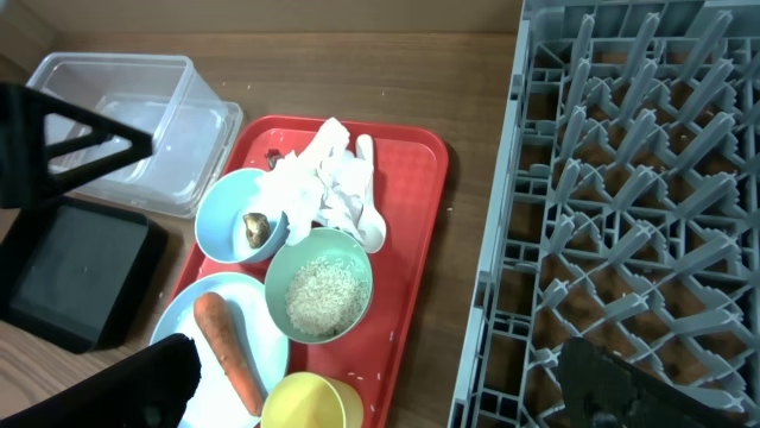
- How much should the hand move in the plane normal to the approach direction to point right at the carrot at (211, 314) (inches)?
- 7.2 in left / 8.1 in down
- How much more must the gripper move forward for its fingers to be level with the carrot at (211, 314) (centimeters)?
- 26.7 cm
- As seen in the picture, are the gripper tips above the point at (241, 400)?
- yes
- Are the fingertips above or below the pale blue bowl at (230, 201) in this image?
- below
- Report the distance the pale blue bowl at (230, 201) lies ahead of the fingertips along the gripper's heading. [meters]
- 0.371 m
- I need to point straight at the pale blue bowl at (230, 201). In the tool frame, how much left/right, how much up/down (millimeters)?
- 184 mm left / 116 mm down
